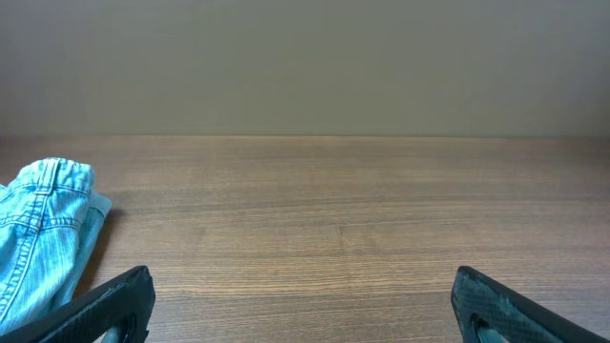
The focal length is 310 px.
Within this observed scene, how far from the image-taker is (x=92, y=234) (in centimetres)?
33.0

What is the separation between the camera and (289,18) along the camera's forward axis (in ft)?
1.69

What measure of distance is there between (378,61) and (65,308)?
1.899ft

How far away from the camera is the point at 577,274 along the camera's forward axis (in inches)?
13.07

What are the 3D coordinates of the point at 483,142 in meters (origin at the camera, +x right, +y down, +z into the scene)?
(0.368, -0.062, 0.636)

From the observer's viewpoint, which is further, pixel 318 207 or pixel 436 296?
pixel 318 207

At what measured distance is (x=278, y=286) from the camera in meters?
0.30

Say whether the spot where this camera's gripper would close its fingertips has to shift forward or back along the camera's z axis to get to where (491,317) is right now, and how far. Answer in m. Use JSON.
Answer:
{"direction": "back", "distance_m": 0.019}

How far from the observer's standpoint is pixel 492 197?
1.496 ft

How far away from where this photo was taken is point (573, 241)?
378 millimetres

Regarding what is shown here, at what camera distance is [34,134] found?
23.12 inches

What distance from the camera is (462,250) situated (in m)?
0.36

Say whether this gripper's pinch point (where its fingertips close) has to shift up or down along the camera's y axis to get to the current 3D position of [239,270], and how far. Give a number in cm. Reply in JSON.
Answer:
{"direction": "down", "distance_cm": 6.8}

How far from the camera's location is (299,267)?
328mm

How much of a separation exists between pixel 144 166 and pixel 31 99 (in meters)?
0.27

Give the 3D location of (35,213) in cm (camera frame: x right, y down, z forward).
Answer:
(-25.3, 3.9, 28.7)

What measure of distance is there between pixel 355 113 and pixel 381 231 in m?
0.30

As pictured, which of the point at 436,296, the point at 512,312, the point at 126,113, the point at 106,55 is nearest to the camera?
the point at 512,312

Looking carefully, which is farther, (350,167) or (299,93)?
(299,93)

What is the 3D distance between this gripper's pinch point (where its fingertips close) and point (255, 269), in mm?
243

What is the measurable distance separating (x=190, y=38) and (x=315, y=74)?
0.737 feet

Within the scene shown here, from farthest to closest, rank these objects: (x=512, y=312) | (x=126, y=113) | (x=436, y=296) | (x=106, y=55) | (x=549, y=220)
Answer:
(x=126, y=113), (x=106, y=55), (x=549, y=220), (x=436, y=296), (x=512, y=312)

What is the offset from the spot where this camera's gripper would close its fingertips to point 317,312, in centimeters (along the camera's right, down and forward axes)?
(1.2, 9.4, 18.7)

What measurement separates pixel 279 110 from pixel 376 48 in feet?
0.68

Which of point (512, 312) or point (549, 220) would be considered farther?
point (549, 220)

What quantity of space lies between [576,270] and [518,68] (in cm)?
41.2

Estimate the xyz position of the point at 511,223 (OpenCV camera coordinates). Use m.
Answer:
(0.272, 0.067, 0.405)
